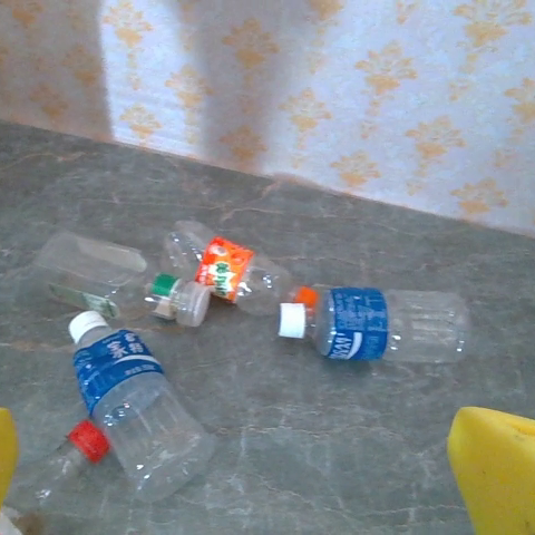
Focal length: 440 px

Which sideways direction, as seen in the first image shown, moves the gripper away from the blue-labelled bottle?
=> left
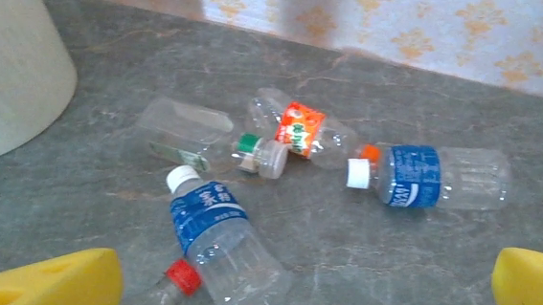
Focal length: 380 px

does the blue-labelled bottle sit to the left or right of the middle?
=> right
